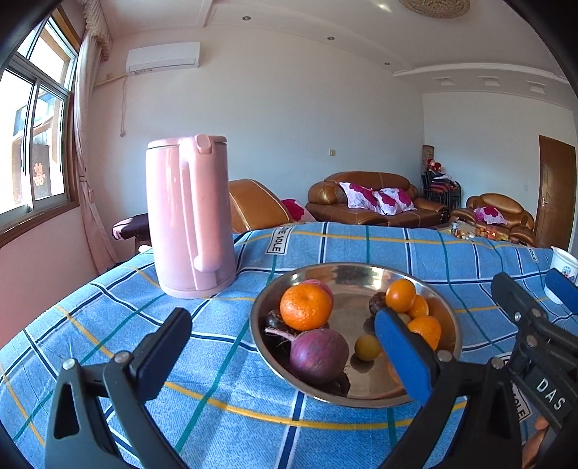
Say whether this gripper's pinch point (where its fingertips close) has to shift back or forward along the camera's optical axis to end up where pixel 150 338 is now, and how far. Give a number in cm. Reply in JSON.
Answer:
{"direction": "back", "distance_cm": 5.7}

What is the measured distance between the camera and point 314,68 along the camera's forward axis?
223.5 centimetres

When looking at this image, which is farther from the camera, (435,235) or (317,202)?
(317,202)

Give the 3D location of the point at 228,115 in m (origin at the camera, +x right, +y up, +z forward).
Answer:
(-0.594, 1.428, 2.059)

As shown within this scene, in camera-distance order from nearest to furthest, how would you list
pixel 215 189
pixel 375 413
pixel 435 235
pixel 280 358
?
pixel 375 413 < pixel 280 358 < pixel 215 189 < pixel 435 235

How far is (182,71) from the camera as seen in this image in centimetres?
164.0

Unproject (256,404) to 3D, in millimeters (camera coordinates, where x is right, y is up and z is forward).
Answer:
(-22, -132, 150)

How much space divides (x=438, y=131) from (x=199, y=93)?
4307mm

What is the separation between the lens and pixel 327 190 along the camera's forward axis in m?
2.515

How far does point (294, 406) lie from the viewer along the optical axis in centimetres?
14.8

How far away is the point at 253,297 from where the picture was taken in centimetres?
30.3

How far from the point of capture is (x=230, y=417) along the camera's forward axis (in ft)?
0.449

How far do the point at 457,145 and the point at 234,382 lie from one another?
480.1 centimetres

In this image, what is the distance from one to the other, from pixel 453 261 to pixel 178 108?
2.522 meters

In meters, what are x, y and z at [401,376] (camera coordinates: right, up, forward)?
(0.050, -0.054, 0.071)

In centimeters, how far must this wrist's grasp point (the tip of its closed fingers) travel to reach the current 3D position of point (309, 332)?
6.7

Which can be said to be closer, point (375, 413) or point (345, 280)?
point (375, 413)

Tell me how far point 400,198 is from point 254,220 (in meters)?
2.354

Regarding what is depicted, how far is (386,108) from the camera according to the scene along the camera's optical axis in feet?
9.573

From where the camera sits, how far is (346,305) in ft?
0.932

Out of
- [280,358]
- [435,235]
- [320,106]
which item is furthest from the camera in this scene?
[320,106]

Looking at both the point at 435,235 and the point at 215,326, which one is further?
the point at 435,235

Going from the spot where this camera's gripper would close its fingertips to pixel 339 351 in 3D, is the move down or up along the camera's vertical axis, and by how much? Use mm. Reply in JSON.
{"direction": "down", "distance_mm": 50}

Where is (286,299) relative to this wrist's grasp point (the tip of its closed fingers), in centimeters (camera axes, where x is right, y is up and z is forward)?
(0.4, -1.4, 6.9)

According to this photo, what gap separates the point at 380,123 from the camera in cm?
294.9

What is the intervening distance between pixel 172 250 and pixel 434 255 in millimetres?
431

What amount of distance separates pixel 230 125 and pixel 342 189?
1479 mm
